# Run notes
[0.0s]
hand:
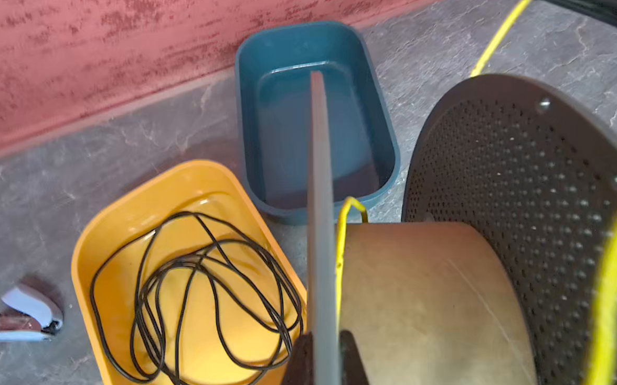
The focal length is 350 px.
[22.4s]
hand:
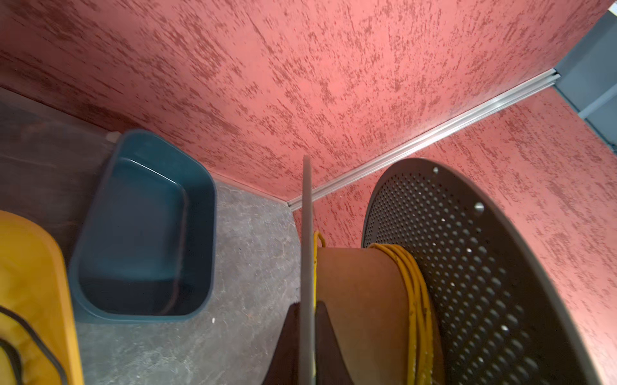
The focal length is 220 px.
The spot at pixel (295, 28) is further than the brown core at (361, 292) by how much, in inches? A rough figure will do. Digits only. 8
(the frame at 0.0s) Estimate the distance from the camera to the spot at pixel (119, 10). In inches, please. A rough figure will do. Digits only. 16
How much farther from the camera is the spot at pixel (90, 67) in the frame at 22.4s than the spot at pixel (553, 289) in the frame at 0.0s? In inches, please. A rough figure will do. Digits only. 7
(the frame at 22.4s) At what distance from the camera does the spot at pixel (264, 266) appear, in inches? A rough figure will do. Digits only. 22
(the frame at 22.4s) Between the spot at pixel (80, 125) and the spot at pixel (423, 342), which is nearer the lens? spot at pixel (423, 342)
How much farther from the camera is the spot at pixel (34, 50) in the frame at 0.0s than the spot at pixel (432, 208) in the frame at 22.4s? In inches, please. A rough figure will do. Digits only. 12
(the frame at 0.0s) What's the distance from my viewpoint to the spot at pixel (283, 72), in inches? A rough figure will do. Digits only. 19
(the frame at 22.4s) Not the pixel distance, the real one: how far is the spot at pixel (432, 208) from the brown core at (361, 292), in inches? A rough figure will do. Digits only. 2
